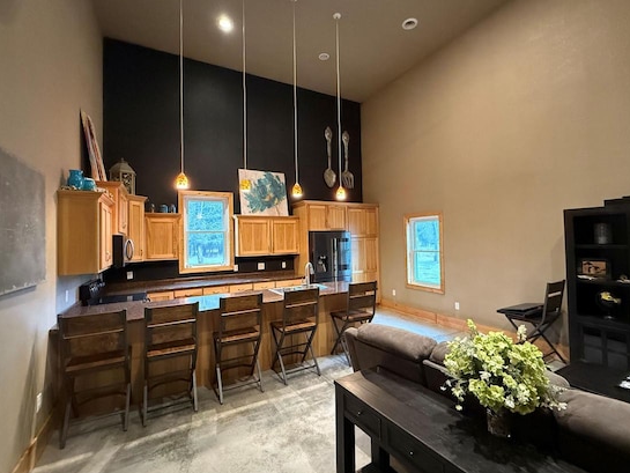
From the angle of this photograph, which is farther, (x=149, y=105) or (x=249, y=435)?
(x=149, y=105)

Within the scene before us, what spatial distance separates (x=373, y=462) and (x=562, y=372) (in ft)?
5.71

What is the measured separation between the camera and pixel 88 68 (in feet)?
14.0

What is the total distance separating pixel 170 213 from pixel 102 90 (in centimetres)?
222

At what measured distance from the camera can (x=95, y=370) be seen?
267cm

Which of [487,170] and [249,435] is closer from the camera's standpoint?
[249,435]

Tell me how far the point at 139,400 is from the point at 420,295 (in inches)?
190

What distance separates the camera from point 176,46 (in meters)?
5.53

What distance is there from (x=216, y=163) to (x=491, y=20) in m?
5.22

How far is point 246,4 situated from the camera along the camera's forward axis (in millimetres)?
4515

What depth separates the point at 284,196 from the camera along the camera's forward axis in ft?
21.6

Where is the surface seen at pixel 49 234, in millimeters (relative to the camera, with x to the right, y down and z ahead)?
(-2228, -23, 2755)

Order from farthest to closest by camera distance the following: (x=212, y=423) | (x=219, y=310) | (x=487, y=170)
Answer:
(x=487, y=170), (x=219, y=310), (x=212, y=423)

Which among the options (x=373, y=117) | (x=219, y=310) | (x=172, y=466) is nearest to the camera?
(x=172, y=466)

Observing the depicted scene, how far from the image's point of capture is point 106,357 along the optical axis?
2.81 metres

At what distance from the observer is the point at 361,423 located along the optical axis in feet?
5.48

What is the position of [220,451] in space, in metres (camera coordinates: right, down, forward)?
(-0.71, 1.62, 2.43)

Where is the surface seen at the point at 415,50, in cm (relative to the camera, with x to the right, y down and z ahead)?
(186, -342, 560)

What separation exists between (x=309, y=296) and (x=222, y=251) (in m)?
3.03

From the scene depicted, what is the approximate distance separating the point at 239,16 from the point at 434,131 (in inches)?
148

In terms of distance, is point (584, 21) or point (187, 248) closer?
point (584, 21)

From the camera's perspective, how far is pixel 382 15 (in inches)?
186

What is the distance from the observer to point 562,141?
3.91 metres
